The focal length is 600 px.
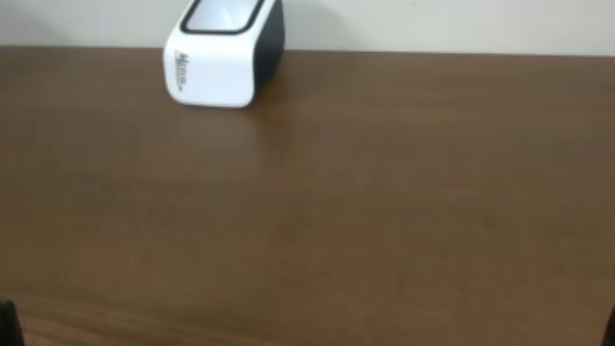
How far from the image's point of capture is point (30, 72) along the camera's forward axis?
678 millimetres

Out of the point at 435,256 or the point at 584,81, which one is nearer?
the point at 435,256

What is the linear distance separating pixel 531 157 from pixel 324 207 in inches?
6.29

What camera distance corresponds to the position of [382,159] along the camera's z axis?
18.06 inches

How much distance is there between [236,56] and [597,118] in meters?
0.306

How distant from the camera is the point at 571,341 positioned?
306 millimetres

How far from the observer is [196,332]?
0.335 meters

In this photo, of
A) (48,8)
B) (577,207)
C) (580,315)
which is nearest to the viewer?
(580,315)

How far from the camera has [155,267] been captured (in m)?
0.381

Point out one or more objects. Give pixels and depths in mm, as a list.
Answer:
- scanner [223,41]: 529 mm

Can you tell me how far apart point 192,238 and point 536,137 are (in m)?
0.273

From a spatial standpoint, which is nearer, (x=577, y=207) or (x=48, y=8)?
(x=577, y=207)

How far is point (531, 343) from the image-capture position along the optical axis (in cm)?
30.8

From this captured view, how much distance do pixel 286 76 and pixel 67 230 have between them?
26.9 centimetres

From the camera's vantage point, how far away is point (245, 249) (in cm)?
38.8

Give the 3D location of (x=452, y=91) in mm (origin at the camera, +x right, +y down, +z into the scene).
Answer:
(132, -75, 542)

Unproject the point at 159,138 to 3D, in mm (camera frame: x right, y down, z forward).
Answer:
(-128, -30, 520)

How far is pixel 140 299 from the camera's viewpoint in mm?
360
